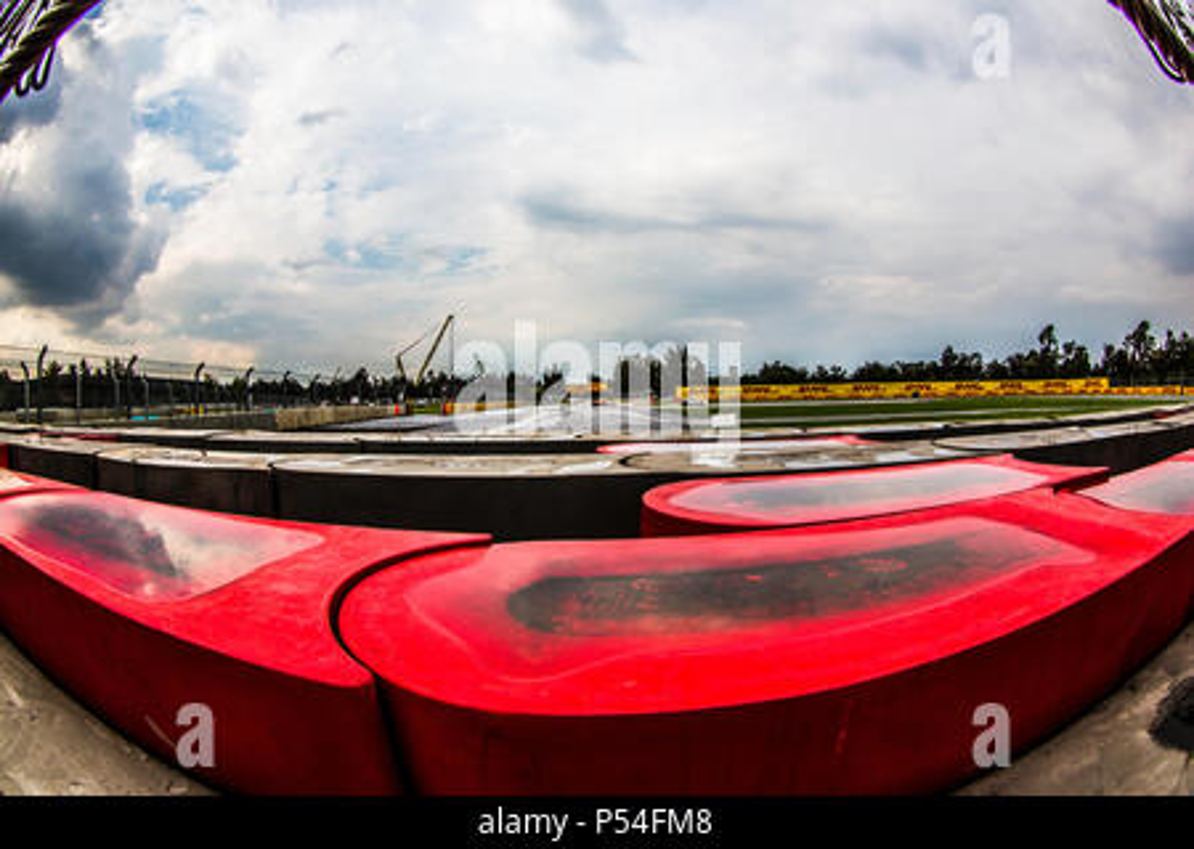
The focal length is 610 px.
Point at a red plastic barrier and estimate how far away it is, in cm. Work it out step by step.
Location: (845, 494)
Edge pixels: (643, 516), (1105, 473)
Size in pixels = √((1105 − 643)² + (516 − 473)²) = 464 px
Real size ≈ 168.0 cm
Depth = focal length × real size ÷ size in pixels = 610 × 168.0 ÷ 464 = 220.9 cm
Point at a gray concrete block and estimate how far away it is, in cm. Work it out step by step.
Location: (470, 494)
Edge pixels: (279, 489), (672, 478)
Size in pixels = √((672 − 279)² + (489 − 478)²) = 393 px
Real size ≈ 161.9 cm
Depth = focal length × real size ÷ size in pixels = 610 × 161.9 ÷ 393 = 251.3 cm
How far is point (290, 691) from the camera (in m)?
1.488
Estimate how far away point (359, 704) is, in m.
1.470
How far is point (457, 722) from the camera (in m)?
1.449
